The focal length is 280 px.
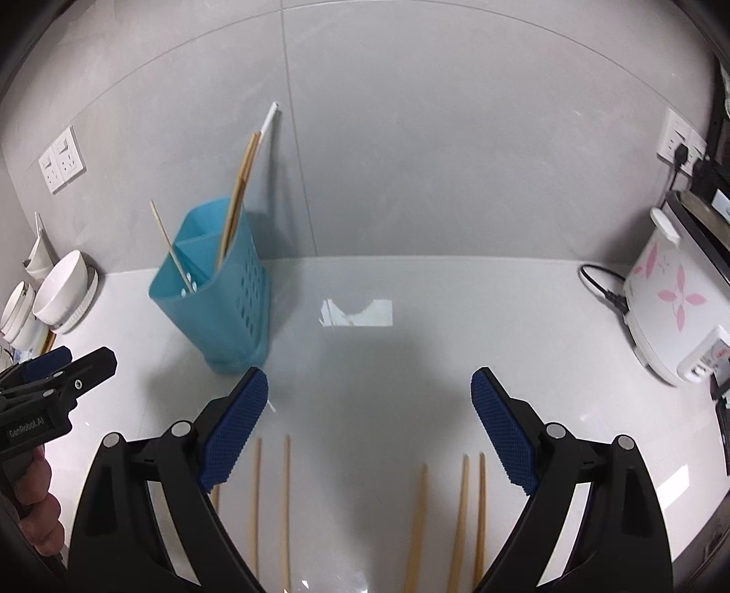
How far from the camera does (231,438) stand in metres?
0.08

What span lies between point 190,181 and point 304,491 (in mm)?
390

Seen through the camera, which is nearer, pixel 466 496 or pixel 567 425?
pixel 466 496

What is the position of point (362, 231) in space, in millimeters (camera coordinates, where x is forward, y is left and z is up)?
(371, 12, 89)

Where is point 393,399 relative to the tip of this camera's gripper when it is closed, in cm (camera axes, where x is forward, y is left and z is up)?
(14.0, -2.1, -6.5)

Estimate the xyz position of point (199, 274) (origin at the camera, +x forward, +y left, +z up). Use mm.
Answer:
(278, 197, 27)

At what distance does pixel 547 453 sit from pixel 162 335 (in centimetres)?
43.6

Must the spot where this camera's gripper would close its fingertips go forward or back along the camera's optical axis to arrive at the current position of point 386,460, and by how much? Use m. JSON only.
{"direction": "forward", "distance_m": 0.099}

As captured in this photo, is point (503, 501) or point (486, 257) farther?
point (486, 257)

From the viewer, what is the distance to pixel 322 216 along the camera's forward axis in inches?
13.90

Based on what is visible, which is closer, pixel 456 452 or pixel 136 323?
pixel 456 452

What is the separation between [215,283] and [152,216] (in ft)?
0.92

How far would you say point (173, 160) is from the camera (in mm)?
269

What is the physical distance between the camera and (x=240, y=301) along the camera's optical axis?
251 mm

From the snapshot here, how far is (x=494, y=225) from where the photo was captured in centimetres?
35.6

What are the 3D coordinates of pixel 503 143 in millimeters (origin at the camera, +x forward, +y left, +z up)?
(265, -155, 180)

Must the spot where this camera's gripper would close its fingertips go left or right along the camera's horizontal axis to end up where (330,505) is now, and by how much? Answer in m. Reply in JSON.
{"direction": "left", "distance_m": 0.037}

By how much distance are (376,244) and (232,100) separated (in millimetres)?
269

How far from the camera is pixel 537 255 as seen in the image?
39.2 cm

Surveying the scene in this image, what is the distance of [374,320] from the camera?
0.33 meters

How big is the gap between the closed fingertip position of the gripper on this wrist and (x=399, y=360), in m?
0.17

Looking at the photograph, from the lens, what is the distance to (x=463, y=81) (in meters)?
0.22

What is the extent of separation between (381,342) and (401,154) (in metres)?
0.21

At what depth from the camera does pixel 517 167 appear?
0.29 metres

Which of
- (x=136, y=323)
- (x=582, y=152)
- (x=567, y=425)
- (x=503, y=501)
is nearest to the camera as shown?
(x=503, y=501)

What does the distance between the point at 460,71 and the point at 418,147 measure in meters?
0.10

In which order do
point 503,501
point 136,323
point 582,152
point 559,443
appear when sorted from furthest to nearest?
point 136,323 → point 582,152 → point 503,501 → point 559,443
